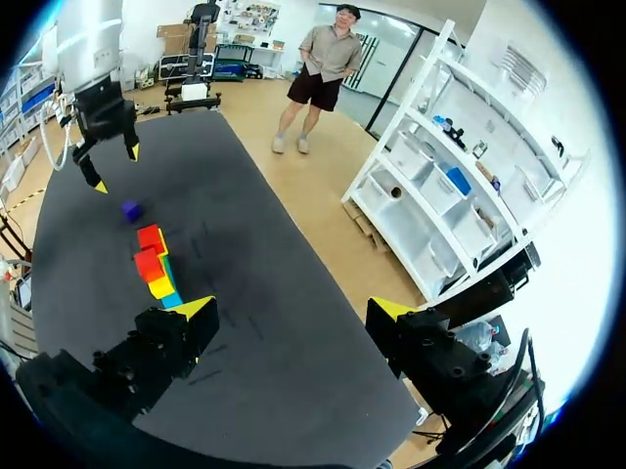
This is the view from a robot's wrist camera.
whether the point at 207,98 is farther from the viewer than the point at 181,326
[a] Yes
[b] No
a
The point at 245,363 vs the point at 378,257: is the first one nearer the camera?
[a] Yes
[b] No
a
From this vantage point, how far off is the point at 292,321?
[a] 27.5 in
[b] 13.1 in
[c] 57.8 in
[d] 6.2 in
b
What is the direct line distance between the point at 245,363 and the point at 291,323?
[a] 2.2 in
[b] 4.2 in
b
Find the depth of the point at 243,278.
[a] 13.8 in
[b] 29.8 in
a
